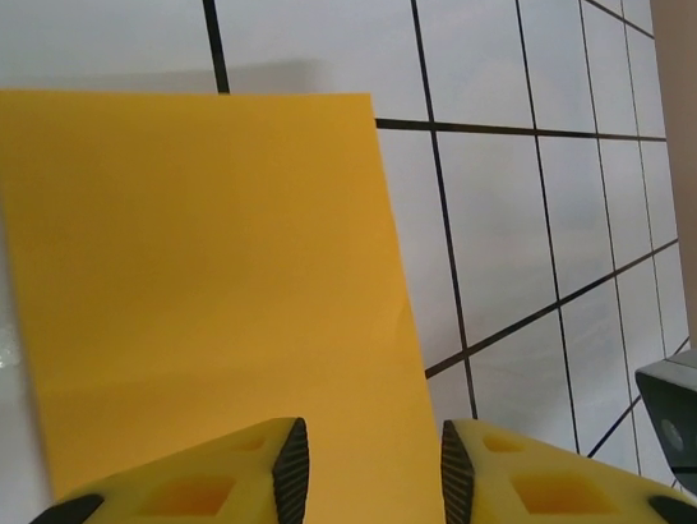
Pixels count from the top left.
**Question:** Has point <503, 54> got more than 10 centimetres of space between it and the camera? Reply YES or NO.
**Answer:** YES

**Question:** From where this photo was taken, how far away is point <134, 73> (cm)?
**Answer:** 12.9 centimetres

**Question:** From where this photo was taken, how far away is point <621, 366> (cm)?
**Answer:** 35.6 centimetres

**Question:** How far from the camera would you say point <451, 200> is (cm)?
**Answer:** 22.2 centimetres

